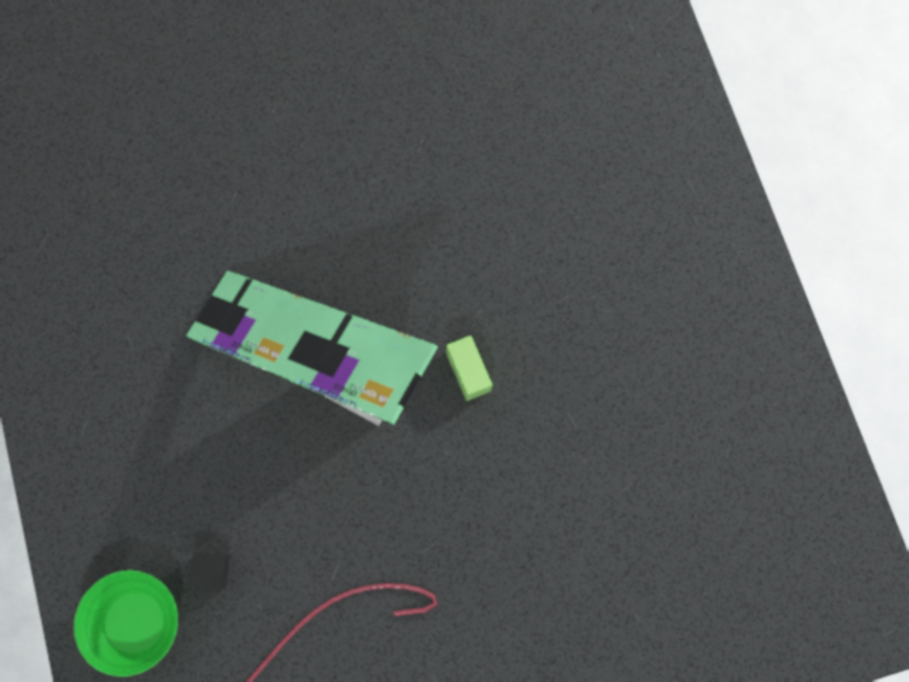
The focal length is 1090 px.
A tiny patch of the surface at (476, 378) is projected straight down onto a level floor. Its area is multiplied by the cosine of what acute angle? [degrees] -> 0°
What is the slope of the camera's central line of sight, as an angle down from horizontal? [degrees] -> 75°
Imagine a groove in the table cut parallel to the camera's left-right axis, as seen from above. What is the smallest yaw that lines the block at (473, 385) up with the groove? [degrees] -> 67°
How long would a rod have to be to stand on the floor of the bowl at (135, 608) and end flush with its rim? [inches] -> 1.1 inches
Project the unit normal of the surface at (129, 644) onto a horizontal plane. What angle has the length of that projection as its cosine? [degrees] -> 89°
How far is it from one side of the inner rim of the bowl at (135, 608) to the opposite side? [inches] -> 3.3 inches
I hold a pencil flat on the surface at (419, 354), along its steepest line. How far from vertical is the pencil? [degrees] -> 61°
